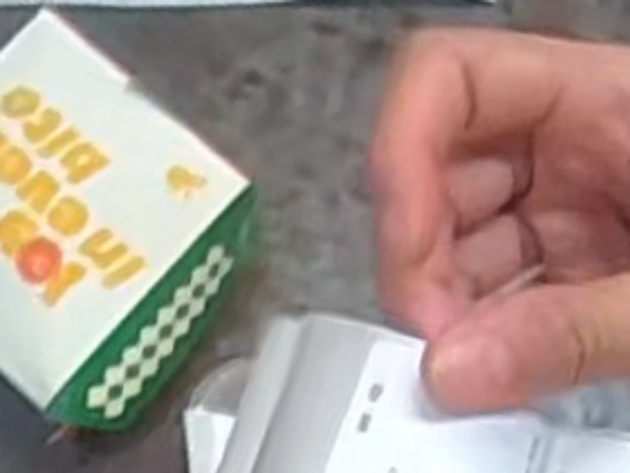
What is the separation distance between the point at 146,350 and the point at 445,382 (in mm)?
291

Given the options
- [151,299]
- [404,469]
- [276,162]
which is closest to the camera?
[404,469]

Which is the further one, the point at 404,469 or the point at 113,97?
the point at 113,97

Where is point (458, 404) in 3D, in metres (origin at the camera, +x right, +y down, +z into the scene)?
(0.024, 0.028, 0.244)

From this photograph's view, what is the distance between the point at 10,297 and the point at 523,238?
0.28 meters

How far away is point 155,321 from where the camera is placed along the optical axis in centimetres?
52.2

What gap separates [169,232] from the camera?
517 mm

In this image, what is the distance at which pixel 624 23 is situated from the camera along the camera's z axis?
614 mm

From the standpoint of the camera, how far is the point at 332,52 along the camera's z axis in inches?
23.95

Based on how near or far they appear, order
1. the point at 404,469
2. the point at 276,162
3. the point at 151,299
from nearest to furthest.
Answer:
the point at 404,469 → the point at 151,299 → the point at 276,162

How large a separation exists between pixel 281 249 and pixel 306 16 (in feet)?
0.33

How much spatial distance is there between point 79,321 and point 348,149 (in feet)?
0.44

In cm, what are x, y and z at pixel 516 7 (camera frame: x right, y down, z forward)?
(8.4, -9.5, 61.5)

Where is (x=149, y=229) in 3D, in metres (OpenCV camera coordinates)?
(-0.057, -0.002, 0.519)

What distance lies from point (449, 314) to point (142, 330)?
0.920ft

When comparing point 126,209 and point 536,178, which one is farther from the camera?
point 126,209

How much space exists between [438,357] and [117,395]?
29.4 cm

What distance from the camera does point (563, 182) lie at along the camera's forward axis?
27.4 cm

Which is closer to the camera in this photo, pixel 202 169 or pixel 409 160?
pixel 409 160

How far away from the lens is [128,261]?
519 mm

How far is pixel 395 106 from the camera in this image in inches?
9.82

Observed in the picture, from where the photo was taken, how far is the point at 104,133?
53.5 centimetres

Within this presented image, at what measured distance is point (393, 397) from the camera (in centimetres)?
24.6
